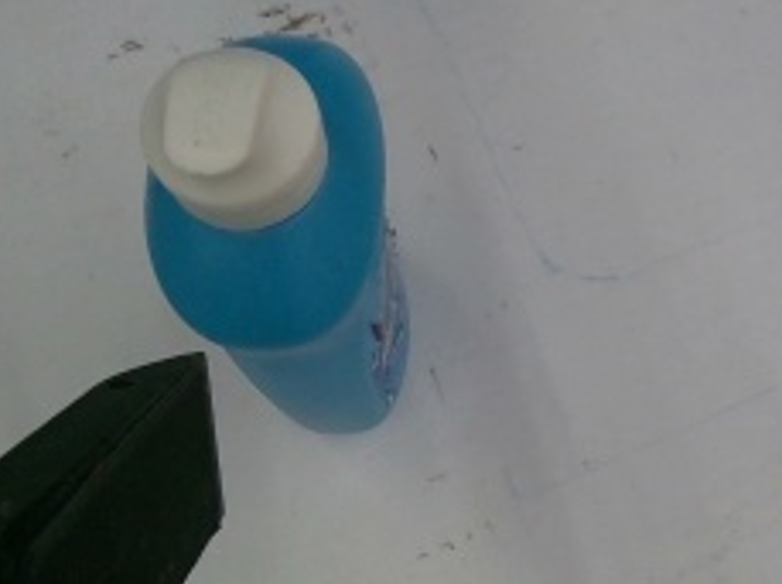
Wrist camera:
Would panning the wrist camera slightly right bring the white cap @ (237, 151) nearer the image centre? No.
Pushing the bottle @ (271, 237) leftward: does that bring it nearer the image centre? No.
